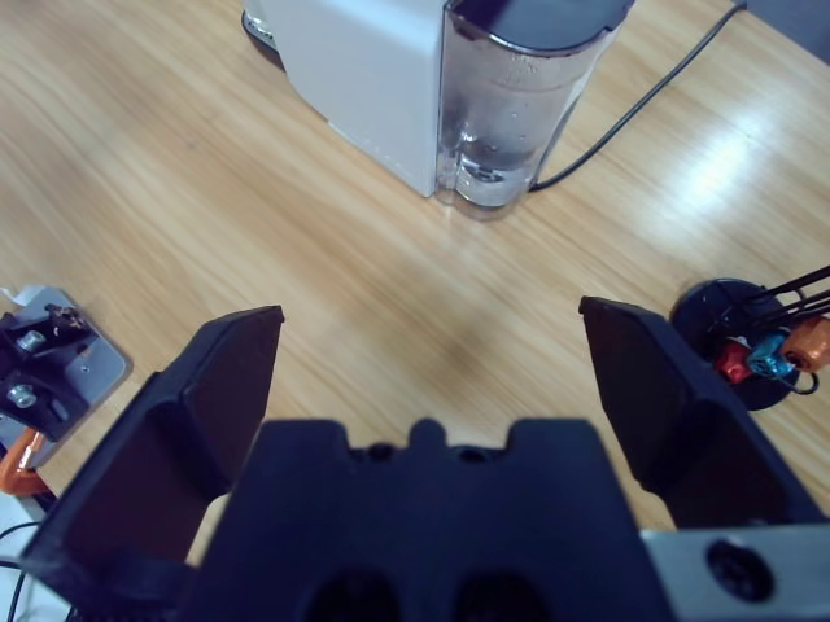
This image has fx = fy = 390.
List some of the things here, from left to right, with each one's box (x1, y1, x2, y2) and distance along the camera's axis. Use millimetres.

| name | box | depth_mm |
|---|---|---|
| white coffee machine | [243, 0, 633, 218] | 232 |
| orange coffee capsule | [782, 316, 830, 373] | 222 |

